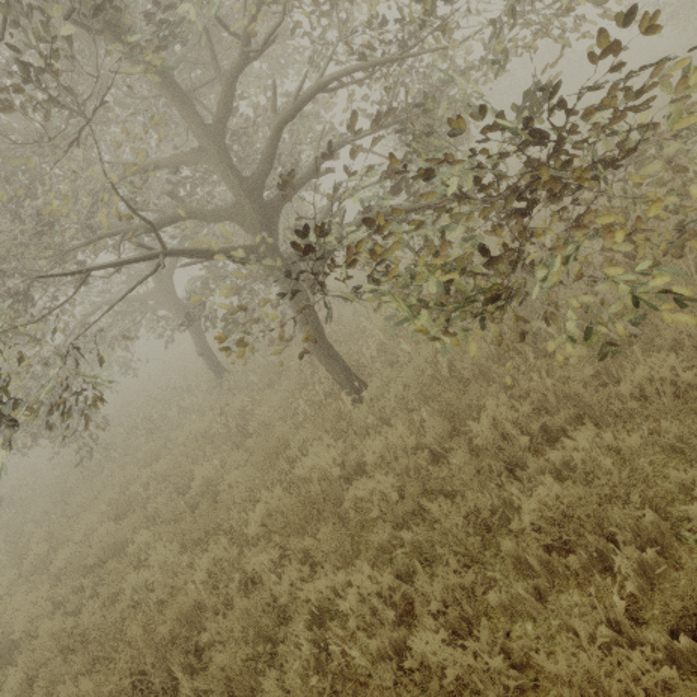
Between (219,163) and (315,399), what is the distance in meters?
3.85

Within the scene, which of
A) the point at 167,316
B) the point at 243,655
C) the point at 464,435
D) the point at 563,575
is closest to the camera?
the point at 563,575

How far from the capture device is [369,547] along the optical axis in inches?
203

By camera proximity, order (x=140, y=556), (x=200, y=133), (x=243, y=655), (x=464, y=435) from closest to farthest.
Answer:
1. (x=243, y=655)
2. (x=464, y=435)
3. (x=200, y=133)
4. (x=140, y=556)

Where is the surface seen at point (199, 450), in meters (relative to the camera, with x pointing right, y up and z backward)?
(-2.97, -1.99, -9.33)

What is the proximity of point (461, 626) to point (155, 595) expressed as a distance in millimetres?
3909

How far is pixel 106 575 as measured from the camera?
23.1ft

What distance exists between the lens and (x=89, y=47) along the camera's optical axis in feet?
26.3

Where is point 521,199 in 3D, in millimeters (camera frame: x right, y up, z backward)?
(1293, 1146, -3758)

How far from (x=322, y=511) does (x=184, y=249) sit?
3.68 meters

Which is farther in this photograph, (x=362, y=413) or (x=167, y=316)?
(x=167, y=316)

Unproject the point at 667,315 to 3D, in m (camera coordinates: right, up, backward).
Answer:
(2.14, 0.24, -3.51)

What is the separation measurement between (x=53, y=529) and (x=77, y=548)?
4.78 feet

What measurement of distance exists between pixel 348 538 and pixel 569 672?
2.49 metres

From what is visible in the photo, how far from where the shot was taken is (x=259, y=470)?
21.5 feet

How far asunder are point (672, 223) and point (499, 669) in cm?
602

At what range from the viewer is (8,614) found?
297 inches

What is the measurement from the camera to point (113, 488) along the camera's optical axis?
9.83m

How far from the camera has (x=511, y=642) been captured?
3.37 metres

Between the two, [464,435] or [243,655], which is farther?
[464,435]

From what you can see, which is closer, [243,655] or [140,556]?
[243,655]

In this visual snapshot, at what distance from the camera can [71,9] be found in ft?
12.5

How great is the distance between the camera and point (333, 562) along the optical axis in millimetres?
4789
